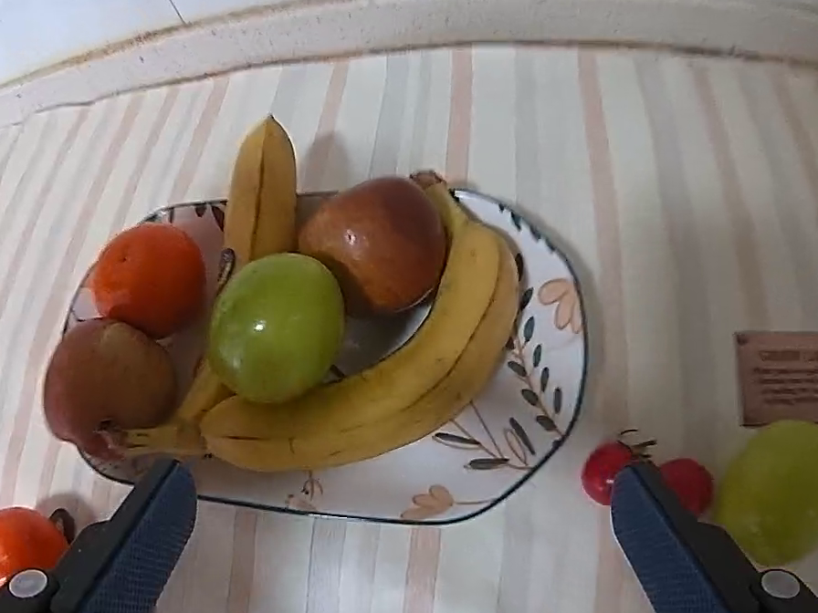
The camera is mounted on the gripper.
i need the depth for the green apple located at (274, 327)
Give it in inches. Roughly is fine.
8
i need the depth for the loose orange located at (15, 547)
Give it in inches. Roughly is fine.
9
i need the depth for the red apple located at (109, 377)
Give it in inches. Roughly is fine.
9
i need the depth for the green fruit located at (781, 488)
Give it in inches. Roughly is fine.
7
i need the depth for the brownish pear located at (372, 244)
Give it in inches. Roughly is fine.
9
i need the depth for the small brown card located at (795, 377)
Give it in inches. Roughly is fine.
9
